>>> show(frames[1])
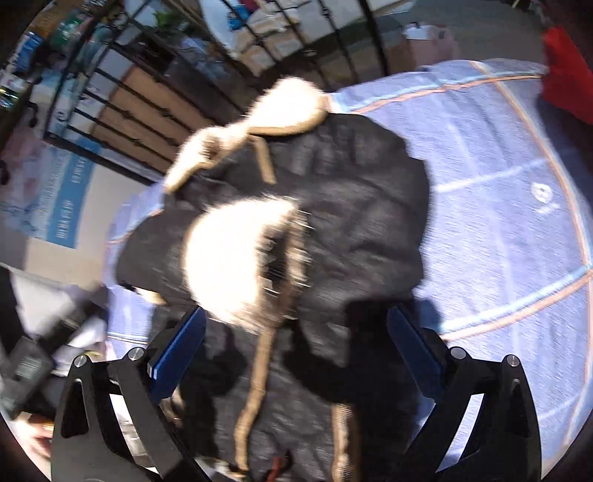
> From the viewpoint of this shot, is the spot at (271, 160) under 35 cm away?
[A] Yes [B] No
[A] Yes
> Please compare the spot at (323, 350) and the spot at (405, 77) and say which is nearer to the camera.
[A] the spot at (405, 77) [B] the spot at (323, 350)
[B] the spot at (323, 350)
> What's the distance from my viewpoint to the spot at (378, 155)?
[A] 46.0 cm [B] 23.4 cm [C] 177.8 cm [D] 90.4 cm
[B] 23.4 cm
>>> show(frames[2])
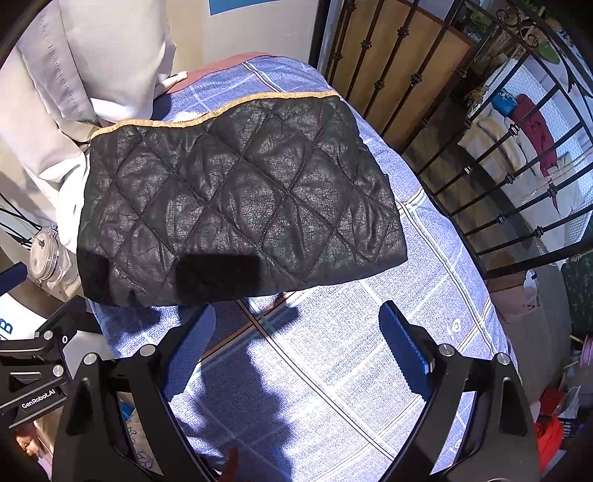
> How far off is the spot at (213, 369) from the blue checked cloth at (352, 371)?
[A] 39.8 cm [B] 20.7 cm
[B] 20.7 cm
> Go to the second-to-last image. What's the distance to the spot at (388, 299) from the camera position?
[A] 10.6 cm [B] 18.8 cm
[B] 18.8 cm
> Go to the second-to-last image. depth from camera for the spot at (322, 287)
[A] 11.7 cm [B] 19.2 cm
[B] 19.2 cm
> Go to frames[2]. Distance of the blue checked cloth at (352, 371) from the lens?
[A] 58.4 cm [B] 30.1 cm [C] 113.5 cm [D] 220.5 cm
[B] 30.1 cm
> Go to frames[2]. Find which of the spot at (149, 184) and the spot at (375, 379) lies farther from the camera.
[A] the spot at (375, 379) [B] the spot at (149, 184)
[A] the spot at (375, 379)
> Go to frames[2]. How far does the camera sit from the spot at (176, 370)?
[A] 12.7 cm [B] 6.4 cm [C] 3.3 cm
[B] 6.4 cm
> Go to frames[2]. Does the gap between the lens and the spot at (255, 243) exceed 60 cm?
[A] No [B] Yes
[A] No
